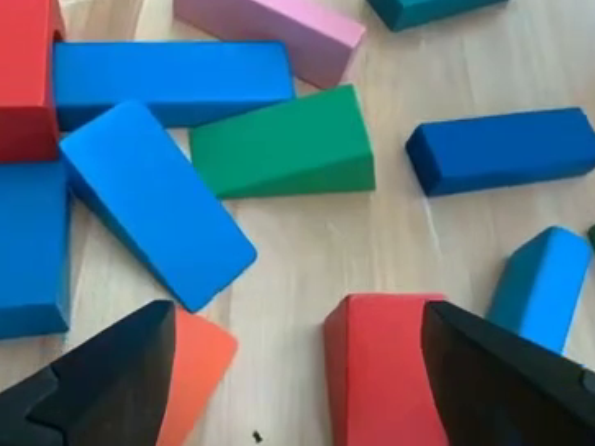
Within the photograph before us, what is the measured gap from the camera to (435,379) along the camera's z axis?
10.1cm

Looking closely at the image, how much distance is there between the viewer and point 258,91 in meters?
0.186

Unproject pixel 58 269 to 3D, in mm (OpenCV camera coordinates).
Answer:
(-64, 13, 137)

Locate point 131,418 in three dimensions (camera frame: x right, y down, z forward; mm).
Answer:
(-25, 29, 77)

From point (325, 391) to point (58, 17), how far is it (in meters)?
0.157

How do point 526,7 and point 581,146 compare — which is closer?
point 581,146

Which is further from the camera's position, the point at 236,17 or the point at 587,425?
the point at 236,17

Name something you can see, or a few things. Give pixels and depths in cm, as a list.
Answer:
- orange-red wedge [192,366]: 14.4 cm
- red block [387,399]: 14.3 cm

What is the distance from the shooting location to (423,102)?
220 millimetres

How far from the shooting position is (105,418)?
0.221ft

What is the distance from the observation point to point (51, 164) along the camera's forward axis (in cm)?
16.8

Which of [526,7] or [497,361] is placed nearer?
[497,361]

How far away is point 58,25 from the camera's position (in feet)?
0.594

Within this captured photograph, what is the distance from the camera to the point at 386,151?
20.4cm

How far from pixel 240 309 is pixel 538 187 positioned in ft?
0.412

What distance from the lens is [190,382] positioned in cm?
14.0

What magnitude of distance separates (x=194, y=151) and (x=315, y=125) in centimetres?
4.3

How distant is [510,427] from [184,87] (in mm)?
145
